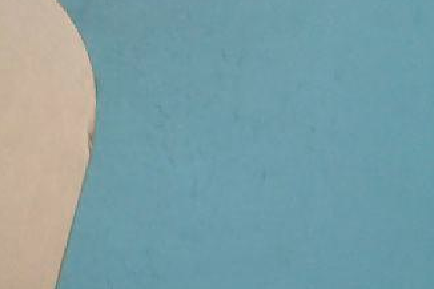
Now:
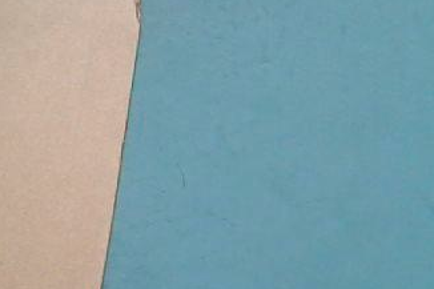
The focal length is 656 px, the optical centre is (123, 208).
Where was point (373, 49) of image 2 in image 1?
[285, 197]
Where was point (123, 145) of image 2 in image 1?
[62, 260]
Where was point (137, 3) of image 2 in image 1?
[90, 134]
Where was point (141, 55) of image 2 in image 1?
[87, 179]
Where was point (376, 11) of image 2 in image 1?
[291, 163]
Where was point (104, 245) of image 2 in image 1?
out of view
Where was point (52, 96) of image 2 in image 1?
[5, 209]
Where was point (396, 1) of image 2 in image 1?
[309, 156]
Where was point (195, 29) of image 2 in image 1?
[136, 161]
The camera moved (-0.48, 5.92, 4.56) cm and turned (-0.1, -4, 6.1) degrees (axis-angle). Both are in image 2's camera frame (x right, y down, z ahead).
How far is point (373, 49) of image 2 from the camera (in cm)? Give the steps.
Same point in image 1: (285, 197)
Lens distortion: small
With the camera's turn undone = (285, 197) rotated by (0.1, 4, -6.1) degrees = (332, 176)
Parallax in y = 176 - 49 = 127 px
Pixels from centre = 176 - 208 = -32 px
Depth = (focal length × move down - pixels from centre × move ahead) / parallax = (656 × 5.92 - (-32) × 4.56) / 127 = (3883.52 - (-145.92)) / 127 = 4029.44 / 127 = 31.7 cm
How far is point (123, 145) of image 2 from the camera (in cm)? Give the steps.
Same point in image 1: (62, 260)
Lens distortion: small
With the camera's turn undone = (62, 260) rotated by (0.1, 4, -6.1) degrees = (114, 262)
Parallax in y = 262 - 145 = 117 px
Pixels from centre = 262 - 208 = 54 px
Depth = (focal length × move down - pixels from centre × move ahead) / parallax = (656 × 5.92 - 54 × 4.56) / 117 = (3883.52 - 246.24) / 117 = 3637.28 / 117 = 31.1 cm
